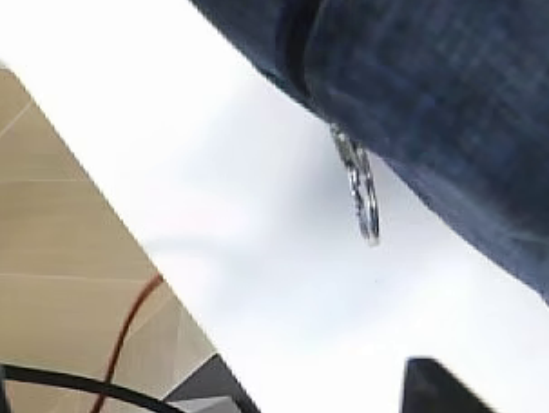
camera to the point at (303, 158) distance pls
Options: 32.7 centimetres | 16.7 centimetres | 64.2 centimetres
32.7 centimetres
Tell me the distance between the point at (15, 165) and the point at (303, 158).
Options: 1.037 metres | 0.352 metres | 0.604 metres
1.037 metres
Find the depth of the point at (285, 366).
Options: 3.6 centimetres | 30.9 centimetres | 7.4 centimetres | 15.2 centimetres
30.9 centimetres
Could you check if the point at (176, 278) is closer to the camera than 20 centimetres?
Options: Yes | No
No
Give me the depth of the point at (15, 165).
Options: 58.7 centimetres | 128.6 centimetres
128.6 centimetres
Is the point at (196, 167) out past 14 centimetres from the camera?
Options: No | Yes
Yes
